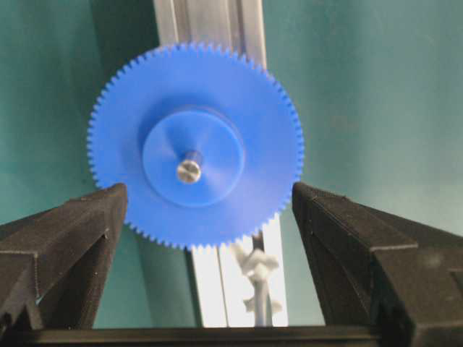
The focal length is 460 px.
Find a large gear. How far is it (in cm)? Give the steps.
Pixel: (217, 94)
Endpoints: (132, 61), (260, 227)
Size in pixels = sqrt((260 - 132)^2 + (227 - 61)^2) = 210 px
True size: about 12.0 cm
Depth = focal length * true size / size in pixels = 460 * 12.0 / 210 = 26.3 cm
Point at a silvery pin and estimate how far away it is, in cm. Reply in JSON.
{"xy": [189, 170], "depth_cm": 23.3}
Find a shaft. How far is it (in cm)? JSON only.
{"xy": [262, 311], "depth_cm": 28.9}
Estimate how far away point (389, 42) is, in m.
0.282
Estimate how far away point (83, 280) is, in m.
0.134
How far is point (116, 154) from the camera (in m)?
0.261
